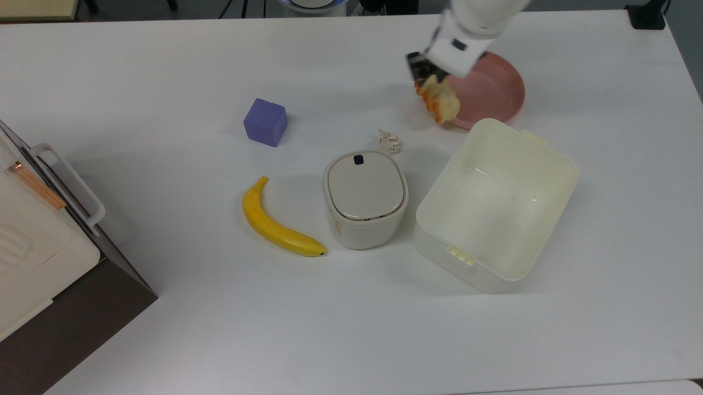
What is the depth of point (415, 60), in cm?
78.3
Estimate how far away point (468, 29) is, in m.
0.662
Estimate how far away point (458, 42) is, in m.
0.670
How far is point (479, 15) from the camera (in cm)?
63.5
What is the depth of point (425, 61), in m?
0.825
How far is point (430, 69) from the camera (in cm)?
81.5
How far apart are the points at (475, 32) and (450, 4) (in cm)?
5.4
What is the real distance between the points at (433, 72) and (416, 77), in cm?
3.2
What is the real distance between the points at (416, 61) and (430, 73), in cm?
4.6
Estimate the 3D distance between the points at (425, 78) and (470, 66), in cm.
17.5
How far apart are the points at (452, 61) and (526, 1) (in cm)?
11.7
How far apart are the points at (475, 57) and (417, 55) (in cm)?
13.3
